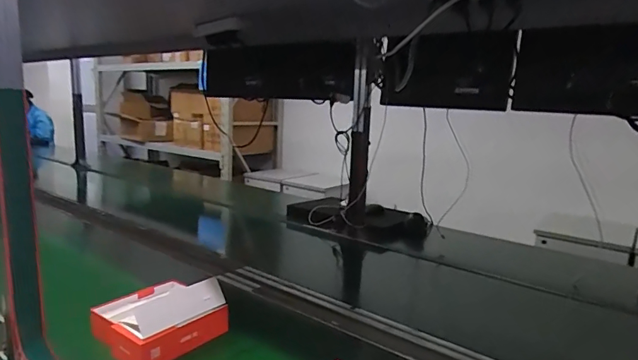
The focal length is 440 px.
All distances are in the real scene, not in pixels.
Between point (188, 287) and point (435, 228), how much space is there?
971 mm

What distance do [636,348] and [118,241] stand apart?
144.3 centimetres

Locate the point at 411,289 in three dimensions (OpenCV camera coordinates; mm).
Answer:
(275, 324, 1295)

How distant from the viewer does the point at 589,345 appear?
1122 mm

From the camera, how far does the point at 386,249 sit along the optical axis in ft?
4.493

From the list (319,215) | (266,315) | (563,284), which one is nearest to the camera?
(266,315)

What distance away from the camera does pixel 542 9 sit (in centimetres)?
101.0

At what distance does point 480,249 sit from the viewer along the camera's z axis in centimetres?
134.6

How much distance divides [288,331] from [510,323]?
2.004 feet

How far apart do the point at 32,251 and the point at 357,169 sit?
3.129 ft

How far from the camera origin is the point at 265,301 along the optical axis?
3.093 feet

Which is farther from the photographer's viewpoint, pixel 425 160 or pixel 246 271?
pixel 425 160

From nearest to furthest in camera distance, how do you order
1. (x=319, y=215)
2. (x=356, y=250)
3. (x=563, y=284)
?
(x=563, y=284) < (x=356, y=250) < (x=319, y=215)

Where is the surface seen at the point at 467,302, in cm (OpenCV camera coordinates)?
(40.0, 32.9, 117.8)

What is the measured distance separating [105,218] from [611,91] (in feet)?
5.016

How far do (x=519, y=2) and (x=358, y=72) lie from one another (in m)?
0.663

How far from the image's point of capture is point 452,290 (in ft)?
3.981

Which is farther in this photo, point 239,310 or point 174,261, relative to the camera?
point 174,261

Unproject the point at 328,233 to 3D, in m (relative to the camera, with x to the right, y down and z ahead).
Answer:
(0.031, 0.181, 1.489)

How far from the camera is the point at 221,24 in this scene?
144.4 cm

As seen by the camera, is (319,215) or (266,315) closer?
(266,315)

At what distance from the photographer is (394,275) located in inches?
52.54

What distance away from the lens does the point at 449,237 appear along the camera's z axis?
1.433 m
